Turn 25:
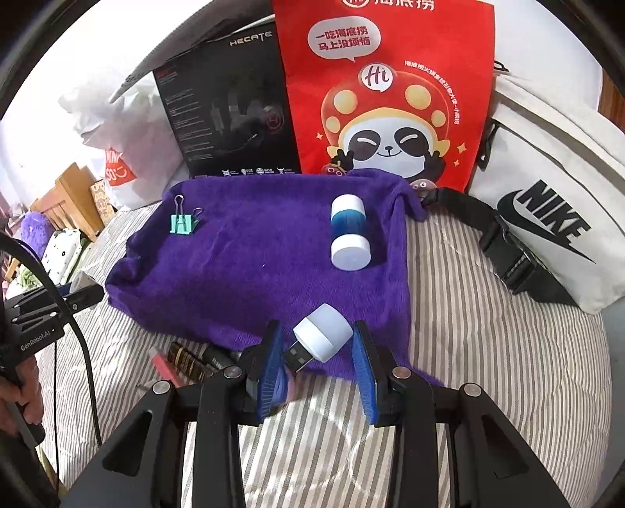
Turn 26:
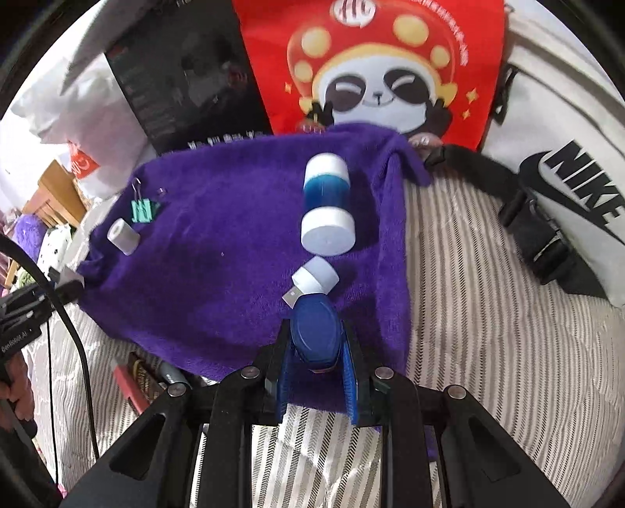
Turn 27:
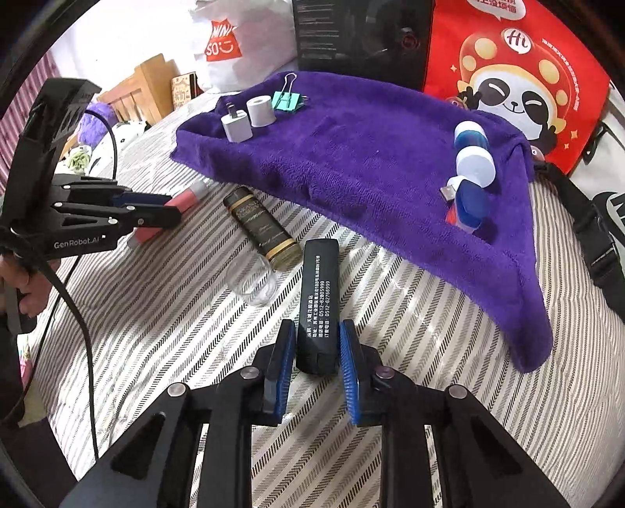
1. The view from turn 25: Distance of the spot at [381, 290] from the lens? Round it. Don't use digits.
twenty-one centimetres
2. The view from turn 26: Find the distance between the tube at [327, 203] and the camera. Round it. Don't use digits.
fifteen centimetres
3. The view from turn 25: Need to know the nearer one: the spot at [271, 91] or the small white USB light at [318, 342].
the small white USB light at [318, 342]
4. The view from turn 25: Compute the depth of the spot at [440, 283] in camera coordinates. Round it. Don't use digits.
twenty-one centimetres
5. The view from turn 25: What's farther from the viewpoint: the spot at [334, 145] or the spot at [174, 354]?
the spot at [334, 145]
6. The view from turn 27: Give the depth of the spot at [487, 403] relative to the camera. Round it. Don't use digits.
ten centimetres
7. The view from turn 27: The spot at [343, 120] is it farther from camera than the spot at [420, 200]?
yes
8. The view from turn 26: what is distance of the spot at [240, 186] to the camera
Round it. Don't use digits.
twenty-three centimetres
